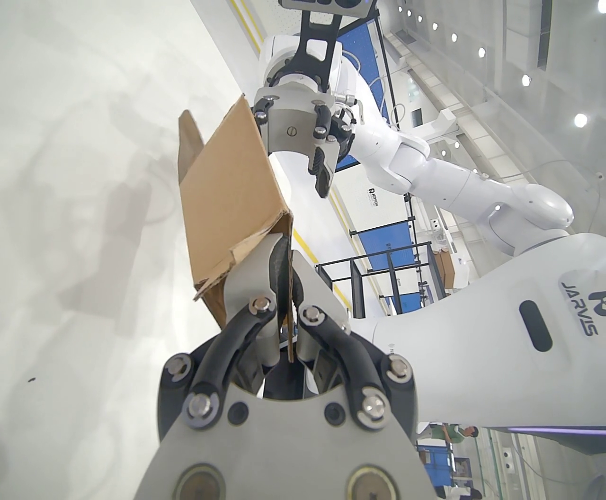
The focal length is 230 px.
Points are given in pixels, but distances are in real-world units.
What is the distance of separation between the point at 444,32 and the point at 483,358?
6.79m

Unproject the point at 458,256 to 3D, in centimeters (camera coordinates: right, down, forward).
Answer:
(134.5, 2.0, 175.2)

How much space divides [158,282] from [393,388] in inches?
10.01

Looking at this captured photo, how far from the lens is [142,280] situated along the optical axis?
23.2 centimetres

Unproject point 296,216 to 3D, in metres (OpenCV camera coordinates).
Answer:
(0.072, -0.387, 2.311)

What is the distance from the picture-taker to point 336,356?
74 mm

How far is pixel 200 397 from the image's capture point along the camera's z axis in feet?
0.19

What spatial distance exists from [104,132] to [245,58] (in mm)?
2464

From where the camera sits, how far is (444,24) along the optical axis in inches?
162.35

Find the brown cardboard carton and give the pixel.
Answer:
(228, 184)

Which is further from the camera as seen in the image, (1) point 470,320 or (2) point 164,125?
(1) point 470,320

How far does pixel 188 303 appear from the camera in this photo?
27.9 cm

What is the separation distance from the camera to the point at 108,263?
20.5 centimetres

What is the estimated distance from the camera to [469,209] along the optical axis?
45.6 cm

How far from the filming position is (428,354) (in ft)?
1.27

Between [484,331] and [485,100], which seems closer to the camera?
[484,331]

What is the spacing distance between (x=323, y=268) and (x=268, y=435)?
2.60 metres

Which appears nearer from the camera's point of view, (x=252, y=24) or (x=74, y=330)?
(x=74, y=330)
